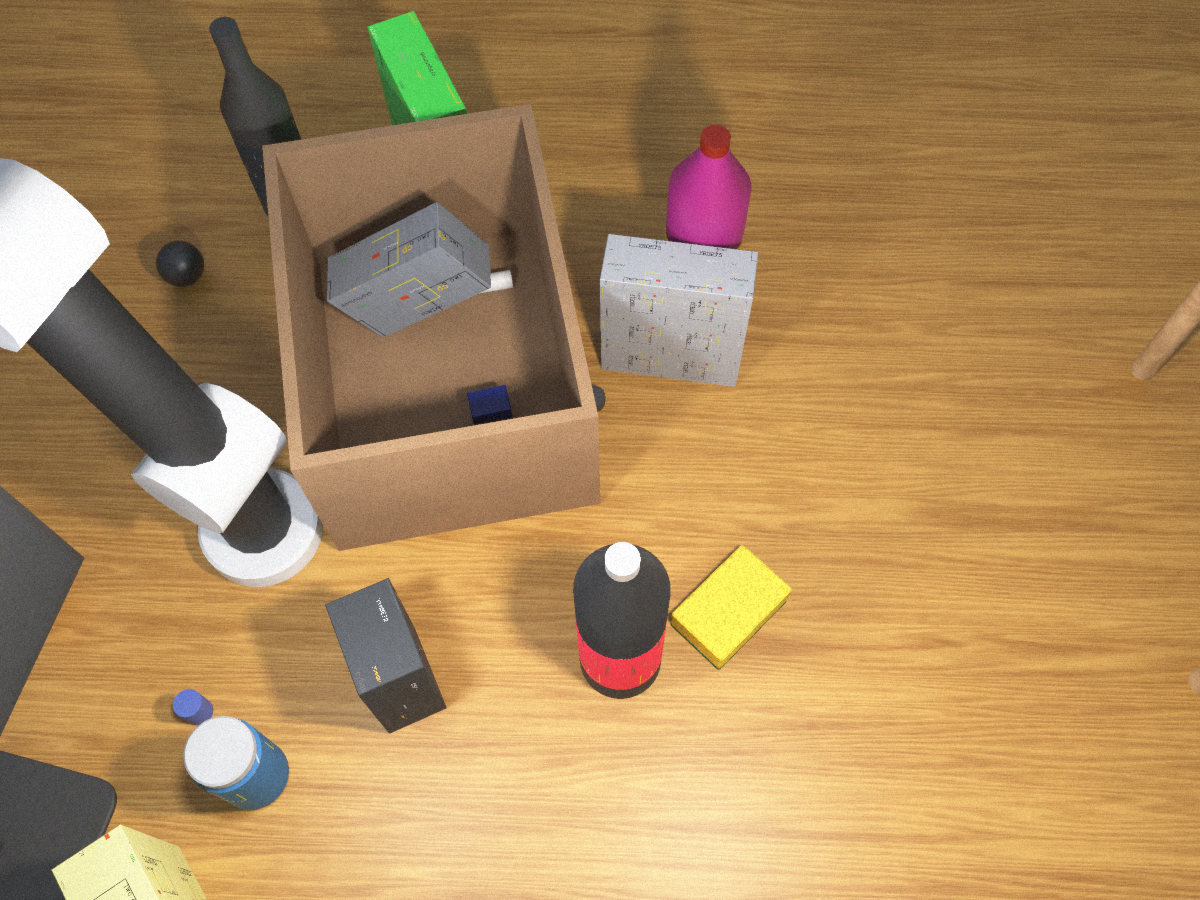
Query: closest to cam between the bottle at (621, 618) and point (662, 171)?
1: point (662, 171)
2: the bottle at (621, 618)
Result: 2
Query: How much distance separates the camera from the box at (409, 271)?
1: 1.33 meters
2: 2.49 meters
Result: 1
Query: What depth does the camera see the block at (490, 405) at?
1: 1.35 meters
2: 0.64 meters
Result: 1
Query: Need depth of point (448, 418) from the camera.
1: 0.21 meters
2: 0.74 meters
3: 0.39 meters
4: 1.40 meters
Result: 4
Query: Does point (376, 522) sit beyond the 2.4 meters mark from the camera?
1: No
2: Yes
Result: 1
Query: Please determine how far apart the box at (409, 271) and the block at (490, 405) are.
1: 0.18 meters
2: 0.36 meters
Result: 1
